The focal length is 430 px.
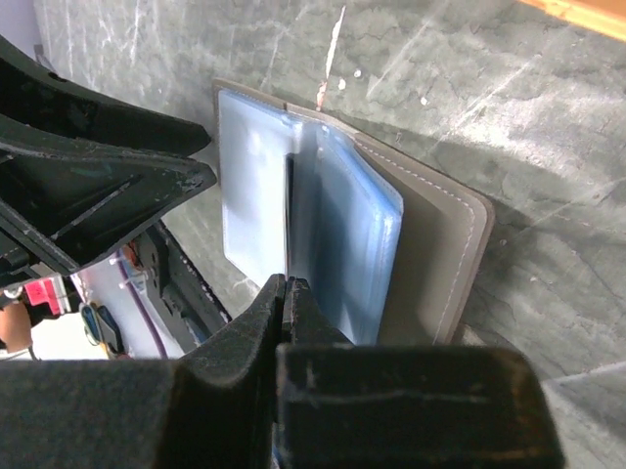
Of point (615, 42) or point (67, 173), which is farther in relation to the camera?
point (67, 173)

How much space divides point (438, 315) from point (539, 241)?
0.137ft

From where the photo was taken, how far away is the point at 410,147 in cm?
13.9

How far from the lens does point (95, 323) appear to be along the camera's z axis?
2.492ft

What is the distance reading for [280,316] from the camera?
0.111m

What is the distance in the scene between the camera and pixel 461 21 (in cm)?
11.4

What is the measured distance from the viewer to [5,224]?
0.181 metres

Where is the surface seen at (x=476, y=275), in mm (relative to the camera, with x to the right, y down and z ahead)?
(51, 13, 134)

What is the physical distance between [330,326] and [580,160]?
0.072m

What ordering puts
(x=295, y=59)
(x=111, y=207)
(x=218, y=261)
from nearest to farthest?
(x=295, y=59) < (x=111, y=207) < (x=218, y=261)

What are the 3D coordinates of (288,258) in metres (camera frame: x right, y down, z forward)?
(-0.011, 0.011, 0.192)

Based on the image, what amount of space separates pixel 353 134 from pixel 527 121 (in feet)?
0.202

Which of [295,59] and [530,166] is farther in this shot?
[295,59]

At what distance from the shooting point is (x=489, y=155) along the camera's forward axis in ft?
0.392

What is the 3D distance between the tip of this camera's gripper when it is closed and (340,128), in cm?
6.1

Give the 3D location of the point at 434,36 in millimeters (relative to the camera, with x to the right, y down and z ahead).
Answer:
(35, -57, 121)

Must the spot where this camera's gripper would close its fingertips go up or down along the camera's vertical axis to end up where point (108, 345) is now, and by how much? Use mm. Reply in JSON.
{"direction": "down", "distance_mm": 175}

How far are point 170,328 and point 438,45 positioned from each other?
37.8 cm

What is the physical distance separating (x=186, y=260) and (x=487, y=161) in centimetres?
27.2

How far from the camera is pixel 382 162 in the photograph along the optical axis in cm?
14.5

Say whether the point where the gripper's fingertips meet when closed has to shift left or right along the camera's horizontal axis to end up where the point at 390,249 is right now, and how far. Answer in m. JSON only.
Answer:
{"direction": "right", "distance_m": 0.031}

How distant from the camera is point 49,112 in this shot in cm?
21.0

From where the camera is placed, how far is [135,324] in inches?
22.75

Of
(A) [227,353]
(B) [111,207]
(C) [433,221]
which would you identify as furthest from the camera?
(B) [111,207]

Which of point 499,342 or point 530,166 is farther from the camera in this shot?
point 499,342

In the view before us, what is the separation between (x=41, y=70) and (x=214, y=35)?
0.088 meters

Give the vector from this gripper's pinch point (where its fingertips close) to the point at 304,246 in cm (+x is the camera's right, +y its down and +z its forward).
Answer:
(0.4, -1.3, 3.3)
